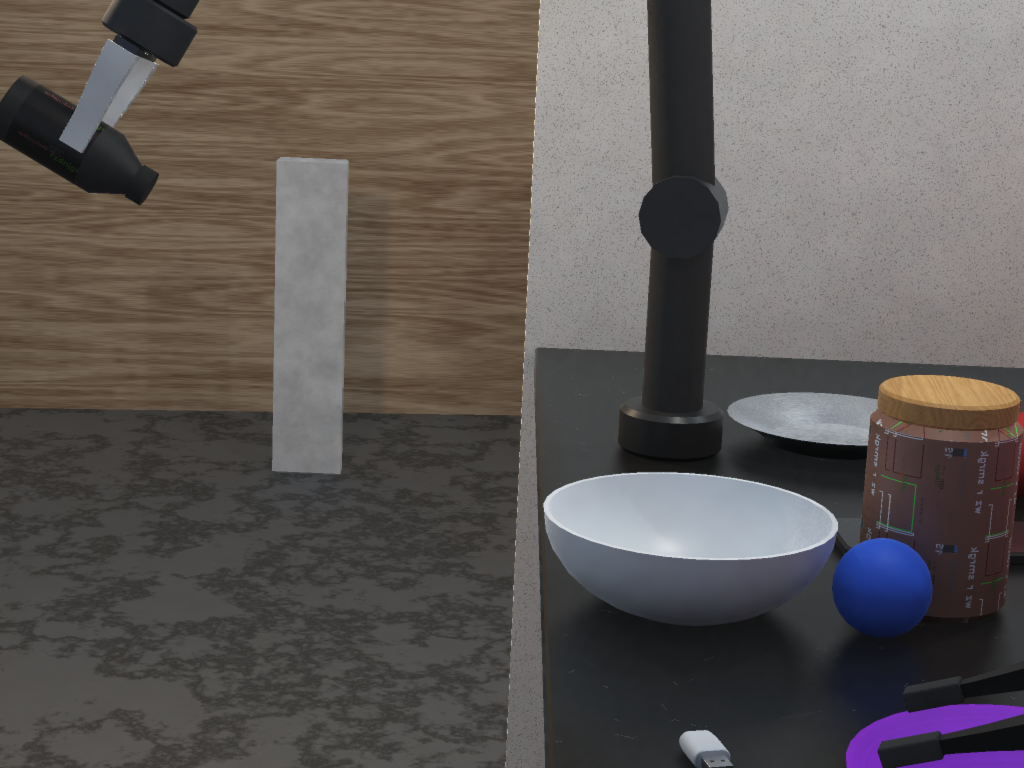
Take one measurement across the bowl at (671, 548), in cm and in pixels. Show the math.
Actual span: about 15.8 cm
Edge pixels: (550, 542), (828, 556)
Apparent span = sqrt((828 - 550)^2 + (556 - 542)^2) = 278 px
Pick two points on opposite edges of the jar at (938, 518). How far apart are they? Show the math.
Actual span: about 14.9 cm
Edge pixels: (929, 621), (951, 376)
Apparent span = sqrt((951 - 929)^2 + (621 - 376)^2) = 246 px
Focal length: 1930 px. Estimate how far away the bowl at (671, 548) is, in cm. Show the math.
Depth = focal length * actual span / apparent span = 1930 * 15.8 / 278 = 109.7 cm
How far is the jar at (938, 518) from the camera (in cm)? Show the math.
Depth = focal length * actual span / apparent span = 1930 * 14.9 / 246 = 116.9 cm
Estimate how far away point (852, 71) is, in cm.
178.0
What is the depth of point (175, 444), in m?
3.946
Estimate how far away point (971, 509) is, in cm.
111.7
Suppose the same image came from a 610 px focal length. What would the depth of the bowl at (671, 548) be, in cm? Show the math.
Depth = focal length * actual span / apparent span = 610 * 15.8 / 278 = 34.7 cm
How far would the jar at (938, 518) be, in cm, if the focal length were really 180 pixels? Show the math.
Depth = focal length * actual span / apparent span = 180 * 14.9 / 246 = 10.9 cm
